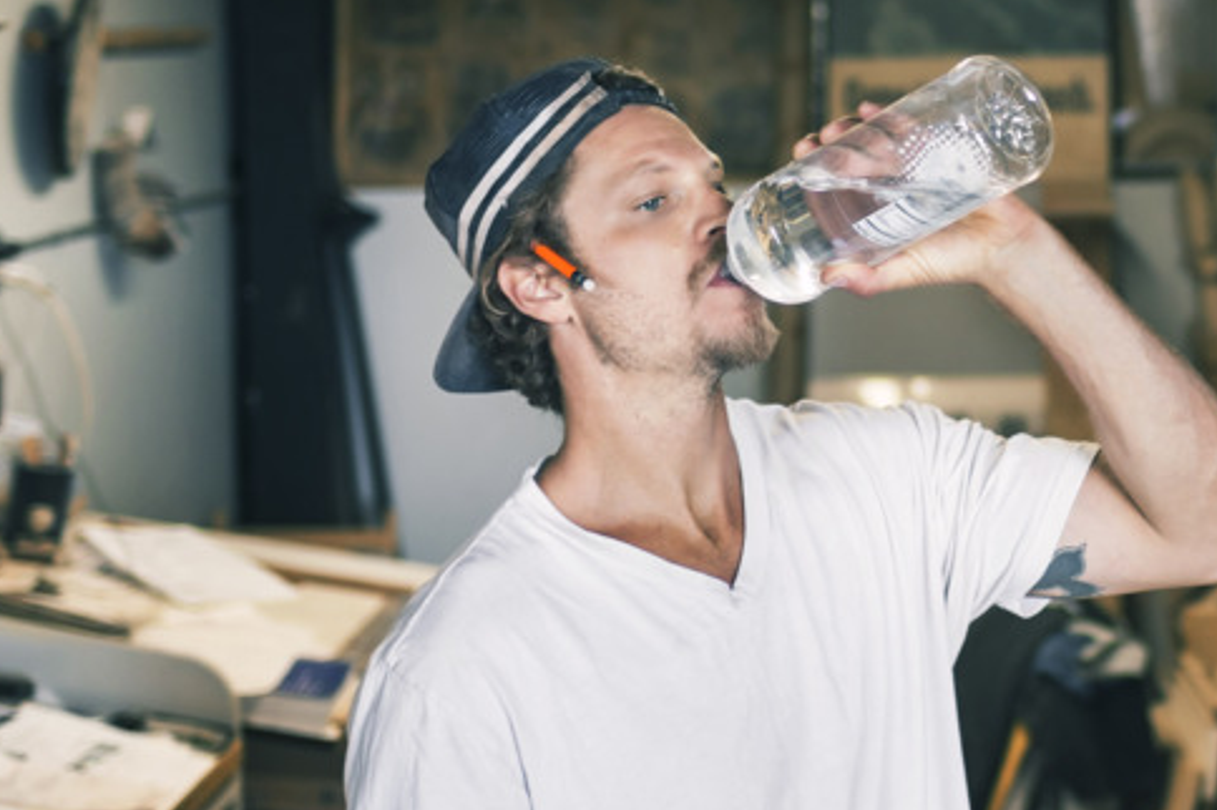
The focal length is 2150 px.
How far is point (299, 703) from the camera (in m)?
3.586
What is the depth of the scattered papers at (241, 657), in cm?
382.8
